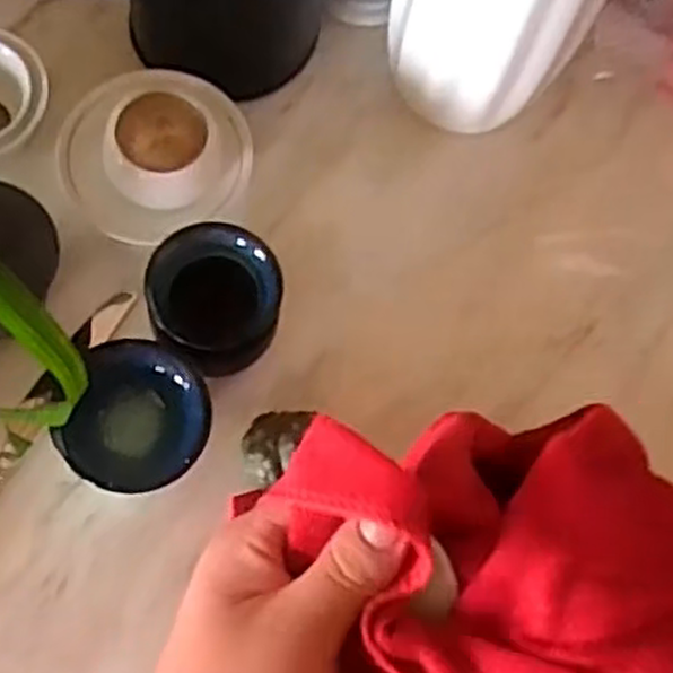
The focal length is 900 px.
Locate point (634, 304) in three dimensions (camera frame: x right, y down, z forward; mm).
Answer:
(148, -15, 475)

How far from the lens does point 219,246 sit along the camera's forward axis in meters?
0.401

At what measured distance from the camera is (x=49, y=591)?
400mm

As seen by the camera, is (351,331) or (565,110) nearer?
(351,331)

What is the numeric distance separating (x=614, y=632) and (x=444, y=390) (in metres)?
0.213

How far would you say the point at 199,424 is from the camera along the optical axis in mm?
391

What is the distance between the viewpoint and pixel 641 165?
0.505 m

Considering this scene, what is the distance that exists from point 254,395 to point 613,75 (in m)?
0.268

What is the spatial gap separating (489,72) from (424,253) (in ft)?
0.292

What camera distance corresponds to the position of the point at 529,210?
48.7 centimetres

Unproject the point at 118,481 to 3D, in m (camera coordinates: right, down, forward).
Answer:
(-0.097, 0.064, 0.391)

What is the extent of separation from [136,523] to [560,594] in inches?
8.79

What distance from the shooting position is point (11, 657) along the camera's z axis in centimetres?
38.8

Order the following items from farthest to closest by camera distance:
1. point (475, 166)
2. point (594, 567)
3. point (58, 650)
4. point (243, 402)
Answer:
point (475, 166) → point (243, 402) → point (58, 650) → point (594, 567)

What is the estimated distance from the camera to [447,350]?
1.518ft

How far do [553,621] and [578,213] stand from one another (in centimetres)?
28.0

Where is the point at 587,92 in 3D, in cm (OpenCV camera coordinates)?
(13.4, -13.0, 51.9)

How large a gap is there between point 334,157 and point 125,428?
184 millimetres

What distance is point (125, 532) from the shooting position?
413 mm

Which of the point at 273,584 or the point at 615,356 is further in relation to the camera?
the point at 615,356

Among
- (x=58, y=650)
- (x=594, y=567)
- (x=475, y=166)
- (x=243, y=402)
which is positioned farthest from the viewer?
(x=475, y=166)

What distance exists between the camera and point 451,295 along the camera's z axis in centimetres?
47.0
